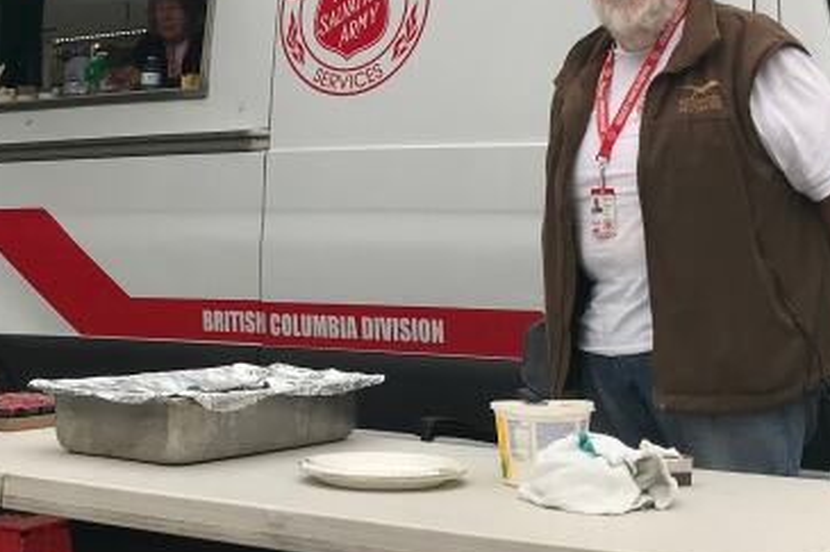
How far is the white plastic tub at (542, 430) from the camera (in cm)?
240.2
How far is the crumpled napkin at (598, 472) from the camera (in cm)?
220.7
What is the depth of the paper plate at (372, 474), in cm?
239.3
